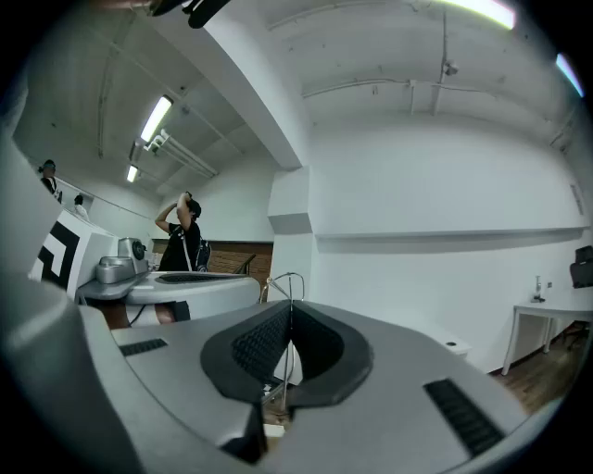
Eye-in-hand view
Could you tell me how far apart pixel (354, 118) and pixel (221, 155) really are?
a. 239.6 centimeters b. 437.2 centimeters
a
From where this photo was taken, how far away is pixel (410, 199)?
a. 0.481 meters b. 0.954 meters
b
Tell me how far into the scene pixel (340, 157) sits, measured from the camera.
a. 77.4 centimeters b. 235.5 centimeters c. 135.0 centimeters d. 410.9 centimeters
c
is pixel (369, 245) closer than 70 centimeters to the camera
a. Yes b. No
b
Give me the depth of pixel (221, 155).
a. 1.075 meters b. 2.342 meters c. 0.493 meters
b
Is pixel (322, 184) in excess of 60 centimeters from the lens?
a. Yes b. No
a
